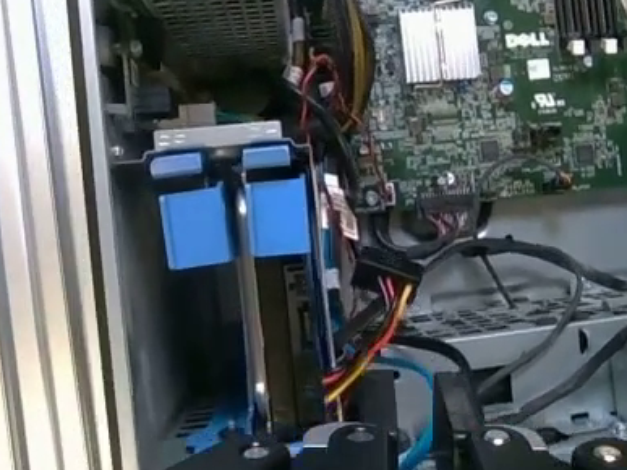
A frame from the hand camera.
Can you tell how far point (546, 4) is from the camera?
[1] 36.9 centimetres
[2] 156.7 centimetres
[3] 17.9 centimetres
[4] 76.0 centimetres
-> [1] 36.9 centimetres
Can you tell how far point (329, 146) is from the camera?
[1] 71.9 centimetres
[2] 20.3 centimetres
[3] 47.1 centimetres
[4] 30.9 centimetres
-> [4] 30.9 centimetres
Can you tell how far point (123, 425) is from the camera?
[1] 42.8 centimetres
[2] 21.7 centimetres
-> [2] 21.7 centimetres
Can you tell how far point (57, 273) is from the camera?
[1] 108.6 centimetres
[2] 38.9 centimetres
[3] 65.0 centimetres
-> [2] 38.9 centimetres
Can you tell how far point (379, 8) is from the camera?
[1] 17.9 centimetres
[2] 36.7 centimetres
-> [2] 36.7 centimetres
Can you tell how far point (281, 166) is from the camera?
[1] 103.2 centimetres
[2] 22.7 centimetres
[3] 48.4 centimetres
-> [2] 22.7 centimetres
